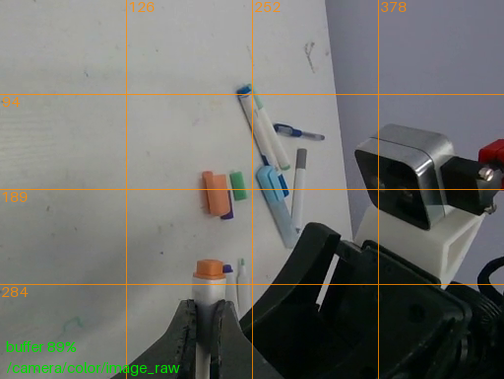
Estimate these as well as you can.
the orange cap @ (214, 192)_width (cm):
3
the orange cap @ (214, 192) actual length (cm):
4
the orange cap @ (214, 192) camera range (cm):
37
